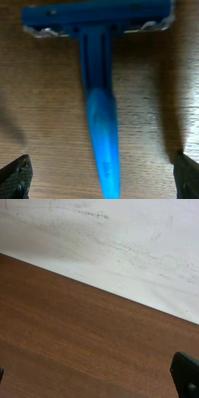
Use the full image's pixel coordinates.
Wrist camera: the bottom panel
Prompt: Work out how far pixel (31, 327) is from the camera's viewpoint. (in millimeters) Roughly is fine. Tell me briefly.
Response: It's about 308 mm away.

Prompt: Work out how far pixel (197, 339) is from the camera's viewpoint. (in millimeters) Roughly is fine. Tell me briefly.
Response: It's about 334 mm away.

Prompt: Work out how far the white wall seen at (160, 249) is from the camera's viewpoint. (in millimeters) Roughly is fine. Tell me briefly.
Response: It's about 208 mm away.

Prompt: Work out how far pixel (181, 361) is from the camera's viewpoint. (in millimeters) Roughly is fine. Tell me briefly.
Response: It's about 90 mm away.

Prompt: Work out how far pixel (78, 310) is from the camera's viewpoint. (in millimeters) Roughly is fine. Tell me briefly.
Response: It's about 328 mm away.

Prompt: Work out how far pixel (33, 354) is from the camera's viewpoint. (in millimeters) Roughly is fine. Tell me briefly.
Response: It's about 292 mm away.

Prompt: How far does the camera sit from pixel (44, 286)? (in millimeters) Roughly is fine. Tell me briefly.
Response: 338 mm or so.

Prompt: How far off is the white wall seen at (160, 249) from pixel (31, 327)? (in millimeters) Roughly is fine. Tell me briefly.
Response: Looks like 239 mm.

